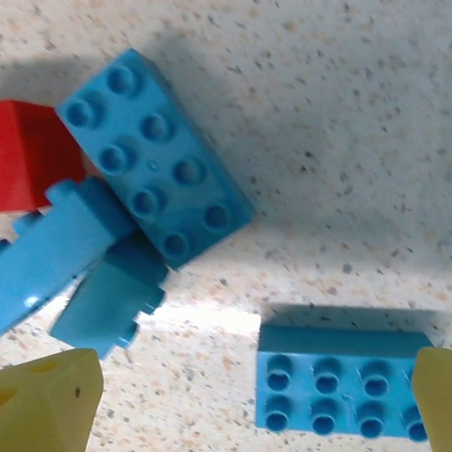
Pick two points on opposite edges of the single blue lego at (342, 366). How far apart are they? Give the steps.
Real size ~ 3.6 cm
Endpoints: (339, 433), (344, 329)
Size in pixels = sqrt((344 - 339)**2 + (433 - 329)**2) = 104 px
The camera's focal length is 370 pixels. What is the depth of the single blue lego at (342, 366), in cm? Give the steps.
Distance from the camera = focal length * real size / size in pixels = 370 * 3.6 / 104 = 12.8 cm
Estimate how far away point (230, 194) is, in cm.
11.5
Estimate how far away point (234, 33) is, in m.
0.122
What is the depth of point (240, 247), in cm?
13.8
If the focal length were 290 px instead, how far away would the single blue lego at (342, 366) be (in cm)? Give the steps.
Distance from the camera = focal length * real size / size in pixels = 290 * 3.6 / 104 = 10.0 cm
